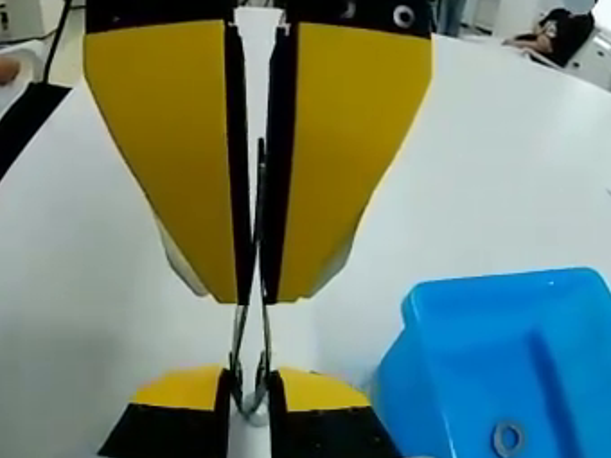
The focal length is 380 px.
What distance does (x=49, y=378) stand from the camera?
12.9cm

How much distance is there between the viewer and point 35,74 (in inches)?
29.21

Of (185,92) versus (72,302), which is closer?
(185,92)

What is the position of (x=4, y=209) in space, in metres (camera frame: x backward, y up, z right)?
(-0.187, 0.009, -0.190)

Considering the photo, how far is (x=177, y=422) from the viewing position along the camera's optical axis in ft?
0.246

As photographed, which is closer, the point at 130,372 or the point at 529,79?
the point at 130,372

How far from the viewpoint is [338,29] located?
4.8cm

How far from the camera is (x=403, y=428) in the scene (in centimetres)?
13.1

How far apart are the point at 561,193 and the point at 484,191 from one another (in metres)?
0.106

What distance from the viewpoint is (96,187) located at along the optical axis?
0.707 ft

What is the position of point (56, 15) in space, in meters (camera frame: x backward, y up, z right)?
(-2.445, 1.893, -2.173)

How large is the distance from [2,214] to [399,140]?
0.787 ft

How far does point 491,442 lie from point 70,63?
2.763 m

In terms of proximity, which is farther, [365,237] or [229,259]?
[365,237]

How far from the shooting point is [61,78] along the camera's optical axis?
6.102ft

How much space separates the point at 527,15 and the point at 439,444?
4.409m

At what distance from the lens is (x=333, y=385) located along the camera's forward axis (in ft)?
0.313
